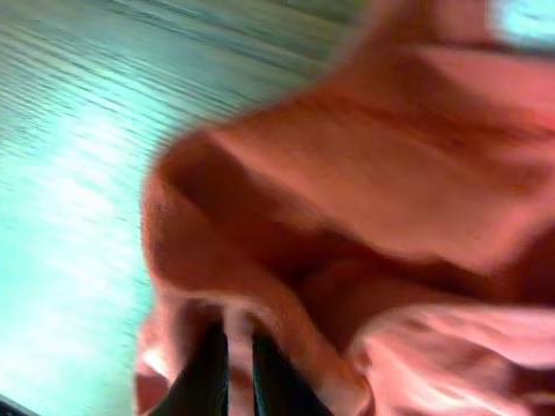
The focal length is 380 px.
pixel (213, 65) depth: 8.5 centimetres
pixel (409, 120) depth: 8.0 centimetres
pixel (340, 235) depth: 9.6 centimetres
pixel (465, 53) depth: 7.1 centimetres
pixel (257, 225) depth: 10.0 centimetres
pixel (306, 277) depth: 10.3 centimetres
pixel (283, 383) depth from viewpoint: 6.4 centimetres
